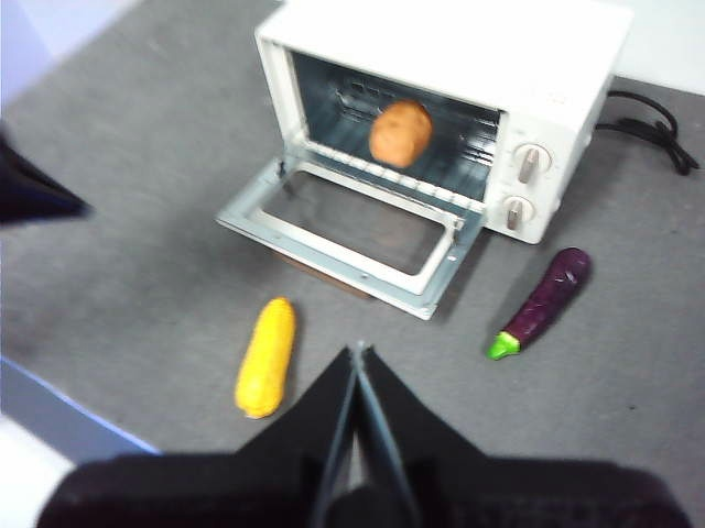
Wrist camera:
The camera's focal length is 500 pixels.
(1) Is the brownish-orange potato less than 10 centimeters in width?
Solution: Yes
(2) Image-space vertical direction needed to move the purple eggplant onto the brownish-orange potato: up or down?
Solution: Up
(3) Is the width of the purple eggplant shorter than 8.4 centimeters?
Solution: Yes
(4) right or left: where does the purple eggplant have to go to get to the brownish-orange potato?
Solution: Left
